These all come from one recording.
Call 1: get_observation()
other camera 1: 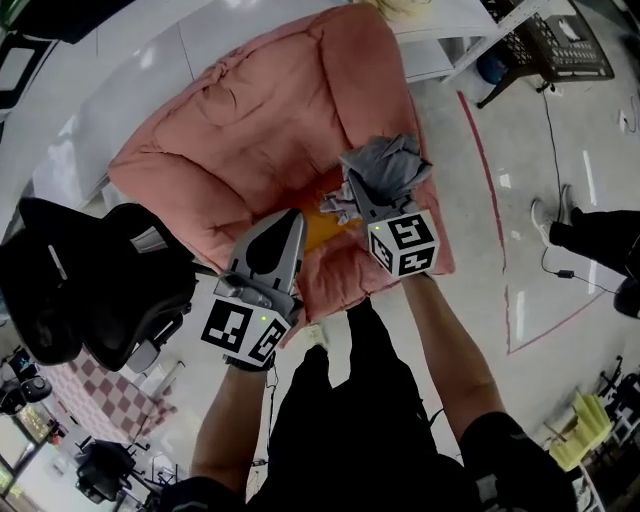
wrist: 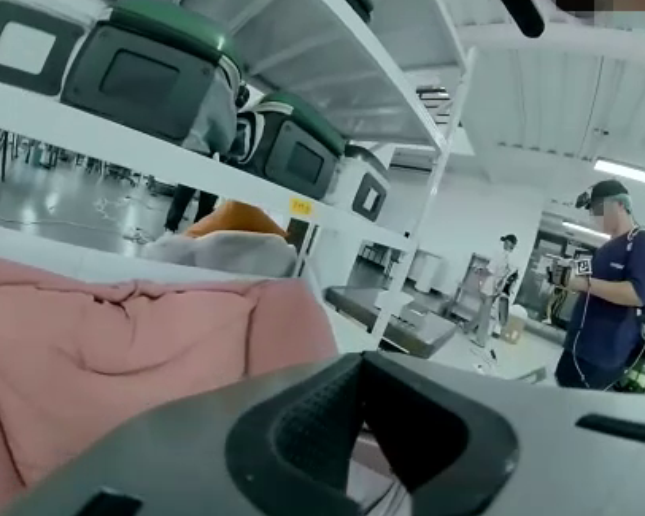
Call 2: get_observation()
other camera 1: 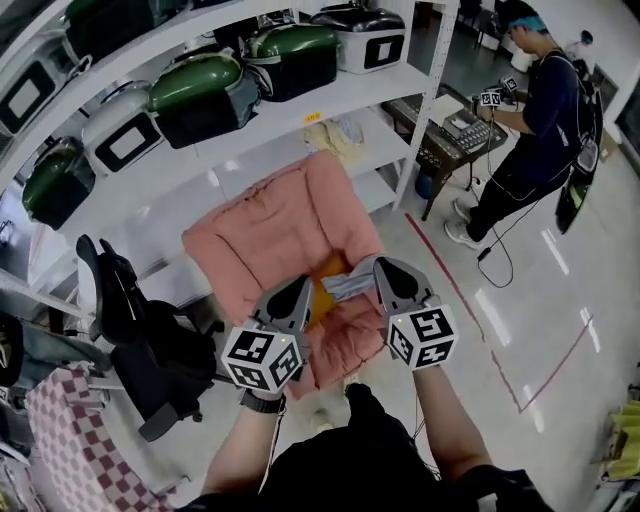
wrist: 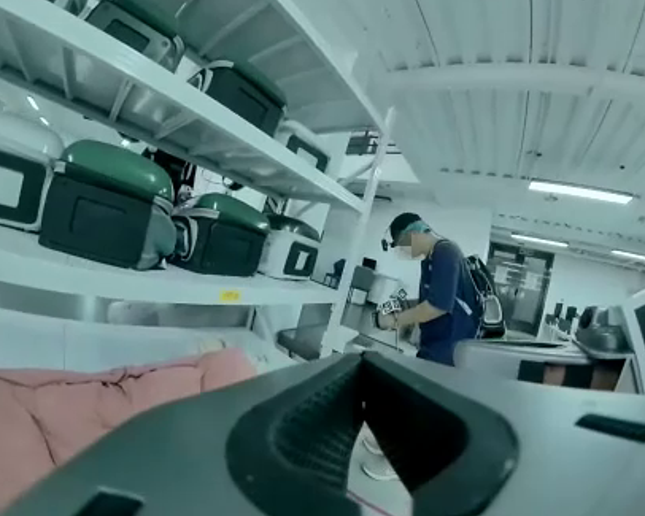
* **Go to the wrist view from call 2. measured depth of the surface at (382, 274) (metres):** 4.70
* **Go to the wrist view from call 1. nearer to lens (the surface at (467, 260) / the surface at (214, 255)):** surface at (214, 255)
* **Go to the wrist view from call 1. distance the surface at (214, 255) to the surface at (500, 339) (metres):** 4.16
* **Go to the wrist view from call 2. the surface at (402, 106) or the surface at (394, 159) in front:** surface at (402, 106)
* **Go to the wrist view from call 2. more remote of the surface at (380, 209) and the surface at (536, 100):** surface at (380, 209)
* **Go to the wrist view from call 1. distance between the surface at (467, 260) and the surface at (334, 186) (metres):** 4.03
